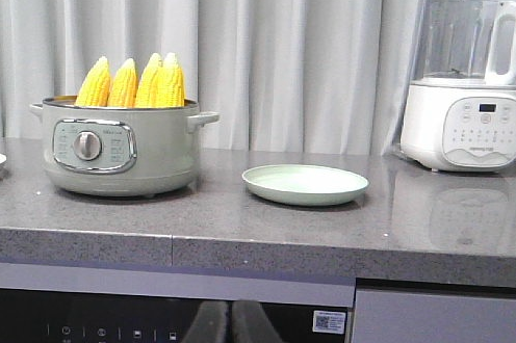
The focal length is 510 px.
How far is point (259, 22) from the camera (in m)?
1.163
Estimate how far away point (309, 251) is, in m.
0.614
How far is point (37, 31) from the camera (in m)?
1.193
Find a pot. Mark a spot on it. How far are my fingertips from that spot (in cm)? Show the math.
Where the fingertips would meet: at (232, 338), depth ≈ 12.0 cm
Pot: at (101, 151), depth ≈ 70.8 cm
Forward = object depth - fingertip depth = 70.8 - 12.0 = 58.8 cm
Right of the fingertips ≈ -18.0 cm
Down from the fingertips ≈ -11.1 cm
Total distance = √(forward² + right² + down²) = √(58.8² + (-18.0)² + (-11.1)²) = 62.5 cm
